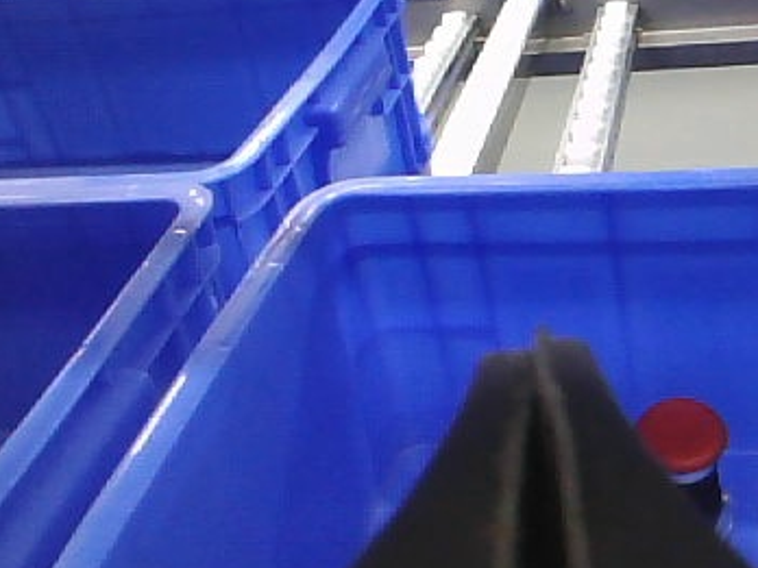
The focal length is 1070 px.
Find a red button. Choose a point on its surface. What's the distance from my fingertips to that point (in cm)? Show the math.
Where the fingertips would meet: at (541, 428), depth ≈ 11.7 cm
Red button: at (682, 431), depth ≈ 45.6 cm
Ahead = object depth - fingertip depth = 45.6 - 11.7 = 33.9 cm
Right of the fingertips ≈ 6.8 cm
Down from the fingertips ≈ 9.4 cm
Total distance = sqrt(ahead^2 + right^2 + down^2) = sqrt(33.9^2 + 6.8^2 + 9.4^2) = 35.8 cm
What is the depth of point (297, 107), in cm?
60.2
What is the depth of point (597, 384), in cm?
10.0
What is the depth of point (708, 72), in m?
1.109
